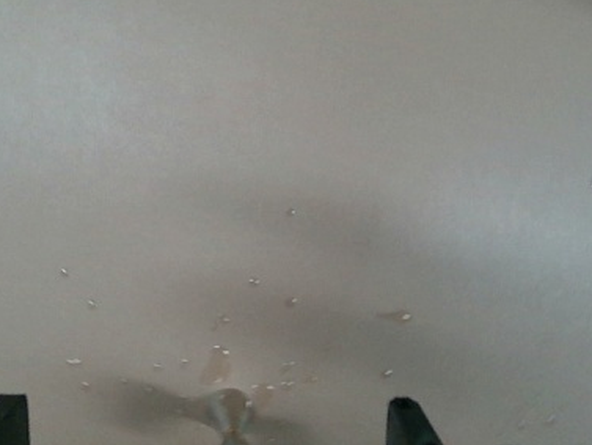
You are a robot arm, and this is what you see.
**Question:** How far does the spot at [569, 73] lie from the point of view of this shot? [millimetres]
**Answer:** 559 mm

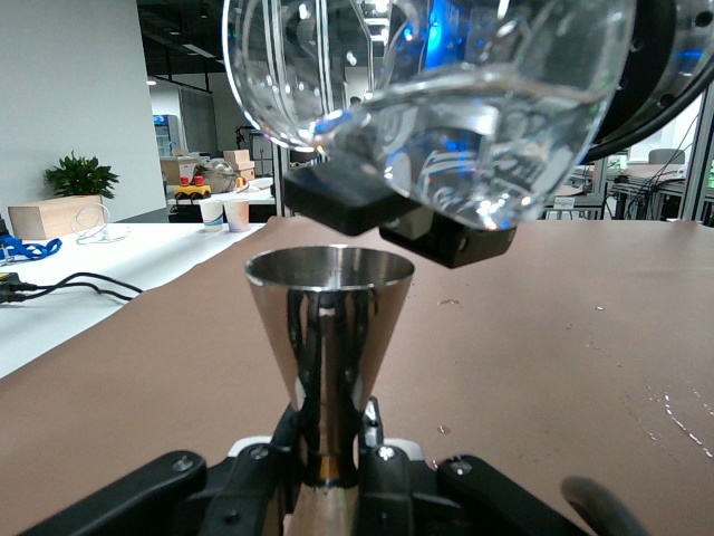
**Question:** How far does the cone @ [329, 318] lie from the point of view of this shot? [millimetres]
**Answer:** 99 mm

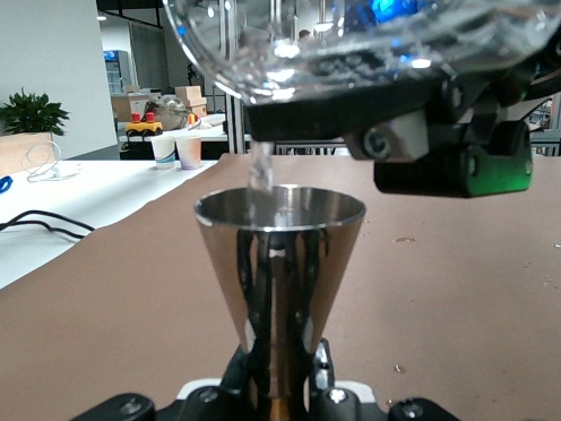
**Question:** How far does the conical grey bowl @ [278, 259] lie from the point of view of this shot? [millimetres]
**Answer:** 99 mm

